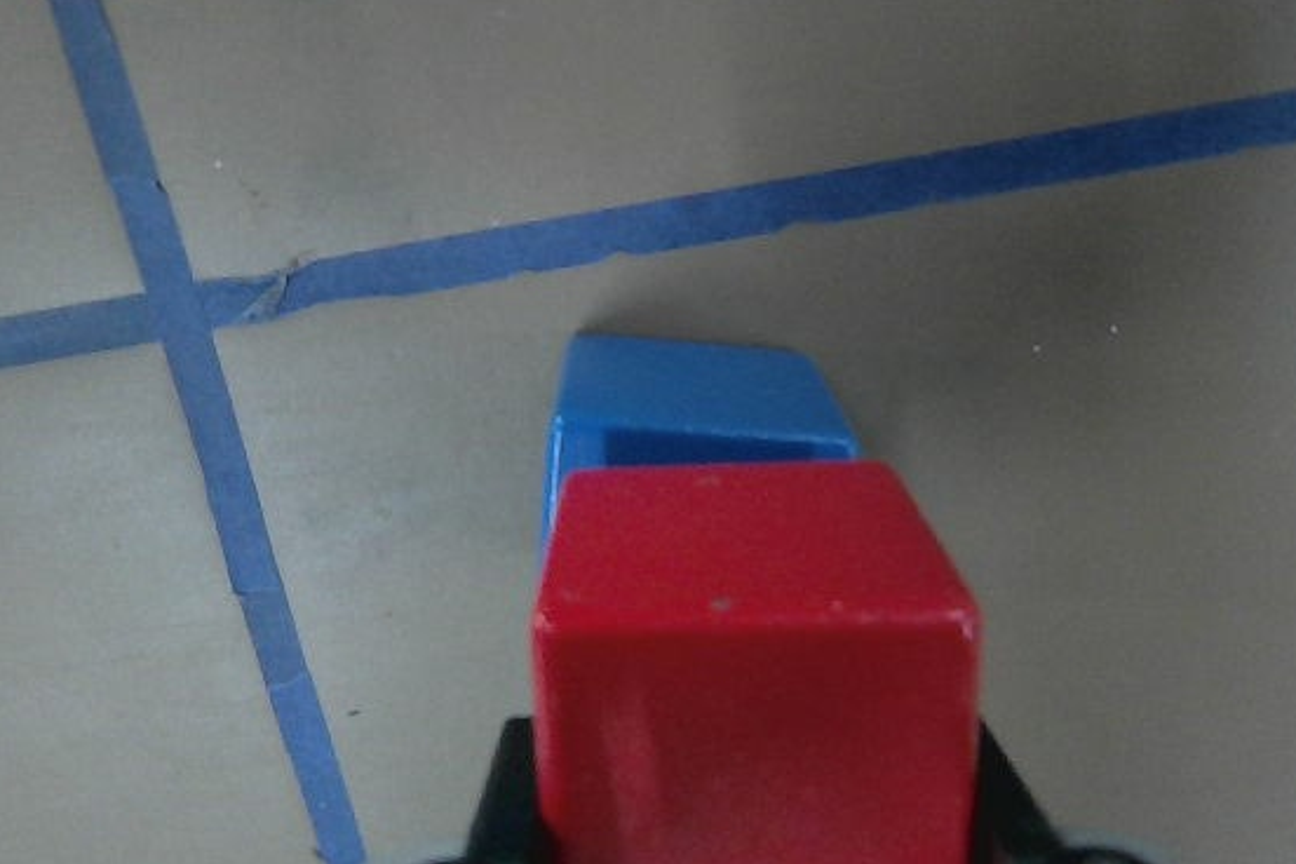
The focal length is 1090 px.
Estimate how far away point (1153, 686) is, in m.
0.243
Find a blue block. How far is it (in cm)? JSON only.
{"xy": [642, 402], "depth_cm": 17.9}
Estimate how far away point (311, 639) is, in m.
0.235
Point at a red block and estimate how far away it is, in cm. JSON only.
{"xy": [757, 632], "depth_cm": 12.2}
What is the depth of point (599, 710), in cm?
12.4
